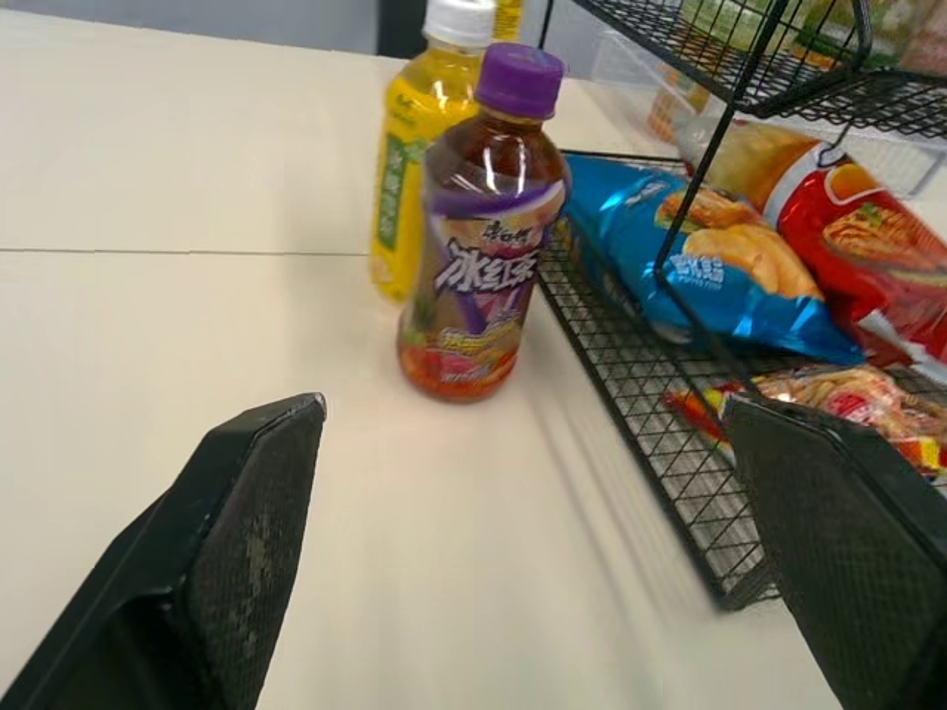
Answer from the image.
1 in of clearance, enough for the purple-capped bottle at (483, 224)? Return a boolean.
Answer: false
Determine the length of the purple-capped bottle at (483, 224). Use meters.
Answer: 0.154
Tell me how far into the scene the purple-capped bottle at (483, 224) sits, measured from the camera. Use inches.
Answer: 8.6
